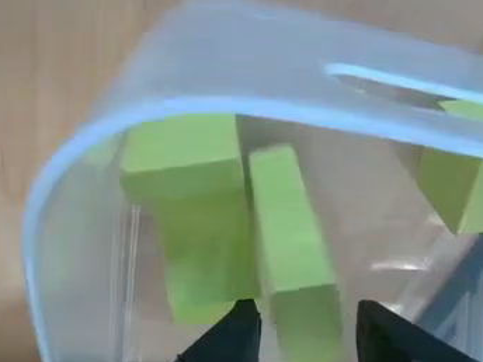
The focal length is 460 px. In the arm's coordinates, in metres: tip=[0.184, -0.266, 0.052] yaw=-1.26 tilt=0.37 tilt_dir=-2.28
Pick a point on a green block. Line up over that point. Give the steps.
Green block: at (296, 265)
Spot straight below the gripper: (300, 323)
Error right in the image ~ -0.002 m
Error up in the image ~ 0.017 m
Image right, in the arm's axes = (cos(yaw), sin(yaw)) = (cos(-1.26), sin(-1.26)) = (0.306, -0.952)
Image up, in the arm's axes = (-sin(yaw), cos(yaw)) = (0.952, 0.306)
Move = error right * image right + error up * image up = -0.002 * (0.306, -0.952) + 0.017 * (0.952, 0.306) = (0.016, 0.007) m
Target = tip + move = (0.184, -0.266) + (0.016, 0.007) = (0.200, -0.259) m
Length of the move = sqrt(0.016**2 + 0.007**2) = 0.017 m
Lined up before moving (within 0.02 m)? 0.017 < 0.02, so yes
